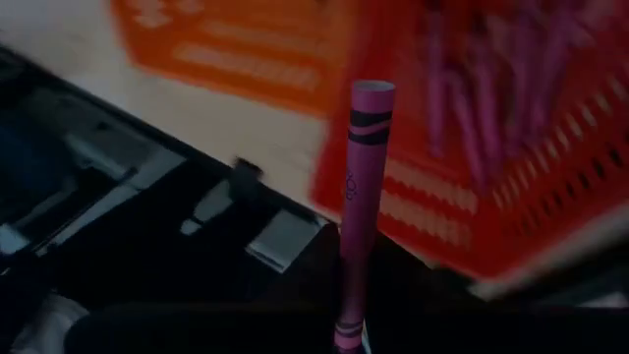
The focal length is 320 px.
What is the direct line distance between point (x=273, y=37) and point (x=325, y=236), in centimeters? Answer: 13.1
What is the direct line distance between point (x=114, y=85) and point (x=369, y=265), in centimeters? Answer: 27.8
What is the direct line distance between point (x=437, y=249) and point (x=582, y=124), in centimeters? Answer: 9.3
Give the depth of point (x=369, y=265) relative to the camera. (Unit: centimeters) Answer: 8.3
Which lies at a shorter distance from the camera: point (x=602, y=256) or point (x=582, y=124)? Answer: point (x=582, y=124)
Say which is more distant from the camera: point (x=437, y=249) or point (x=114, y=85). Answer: point (x=114, y=85)
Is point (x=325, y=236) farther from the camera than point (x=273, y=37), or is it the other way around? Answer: point (x=273, y=37)
